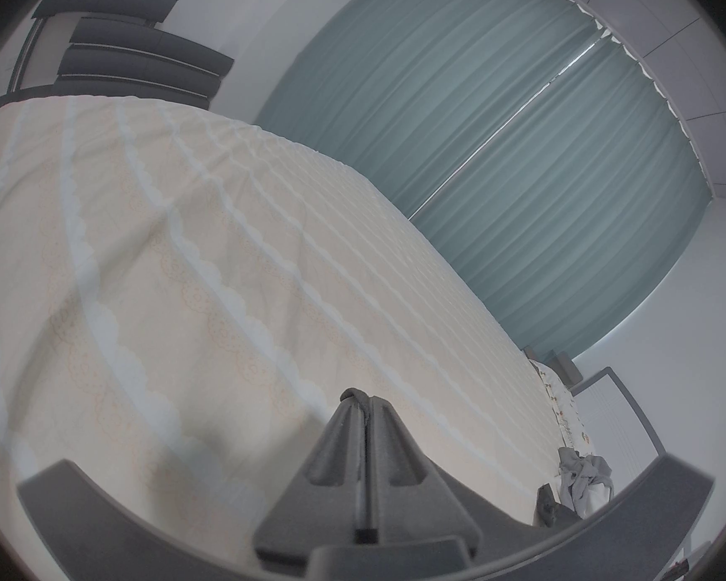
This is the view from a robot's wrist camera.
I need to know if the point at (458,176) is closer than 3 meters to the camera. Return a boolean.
True

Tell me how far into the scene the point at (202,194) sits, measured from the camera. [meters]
Roughly 0.175 meters

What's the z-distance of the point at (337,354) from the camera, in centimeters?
Roughly 17.5 centimeters

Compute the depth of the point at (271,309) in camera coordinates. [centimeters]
Roughly 15.8 centimeters

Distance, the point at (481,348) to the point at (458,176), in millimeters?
Roughly 1242 millimeters

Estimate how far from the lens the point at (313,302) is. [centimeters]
Roughly 19.6 centimeters

